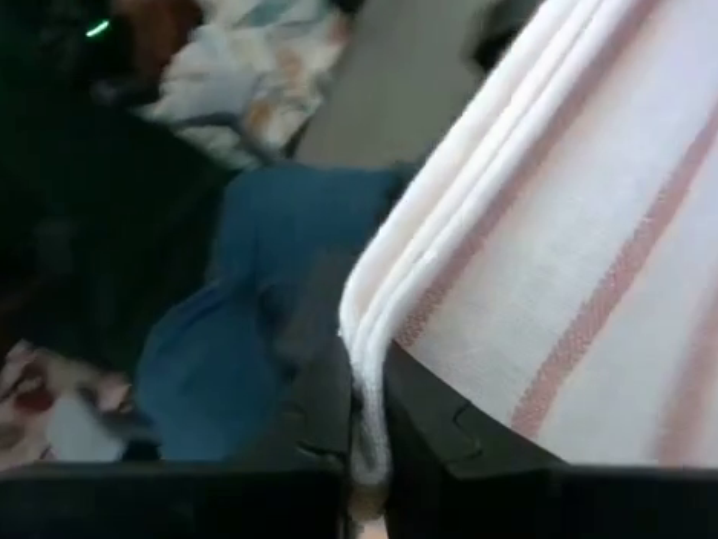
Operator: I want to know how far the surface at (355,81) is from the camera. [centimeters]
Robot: I'd estimate 200.4 cm.
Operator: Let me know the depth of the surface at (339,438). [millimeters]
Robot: It's roughly 63 mm from the lens.
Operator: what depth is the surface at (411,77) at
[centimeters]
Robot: About 173.5 cm.
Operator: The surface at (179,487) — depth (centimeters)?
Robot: Looks like 3.4 cm.
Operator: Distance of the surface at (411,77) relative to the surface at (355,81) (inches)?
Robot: Best guess: 13.5 in.
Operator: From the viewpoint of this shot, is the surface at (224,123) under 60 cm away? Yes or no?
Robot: No
